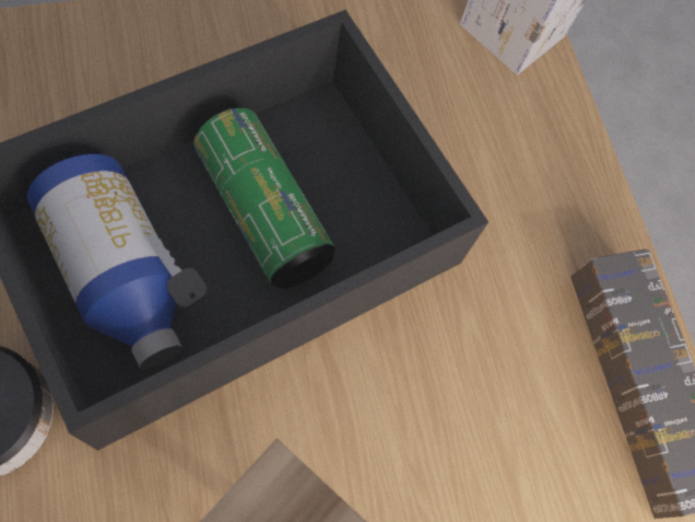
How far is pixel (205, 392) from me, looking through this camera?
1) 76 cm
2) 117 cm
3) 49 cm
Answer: 3) 49 cm
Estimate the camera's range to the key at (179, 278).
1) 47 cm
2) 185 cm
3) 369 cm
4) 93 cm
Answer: 1) 47 cm
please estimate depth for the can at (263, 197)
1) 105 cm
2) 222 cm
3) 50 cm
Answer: 3) 50 cm
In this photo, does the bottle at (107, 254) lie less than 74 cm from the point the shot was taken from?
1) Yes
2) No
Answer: 1) Yes
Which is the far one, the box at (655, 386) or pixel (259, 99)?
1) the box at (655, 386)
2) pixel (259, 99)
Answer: 2) pixel (259, 99)
